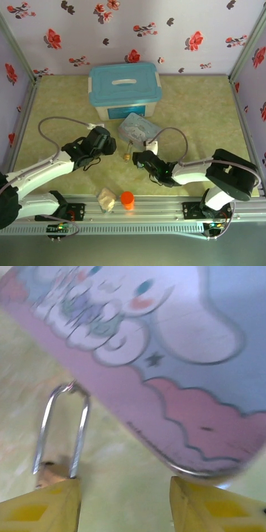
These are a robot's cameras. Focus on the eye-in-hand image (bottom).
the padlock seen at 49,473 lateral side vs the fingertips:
Left
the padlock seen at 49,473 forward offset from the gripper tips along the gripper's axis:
3.8 cm
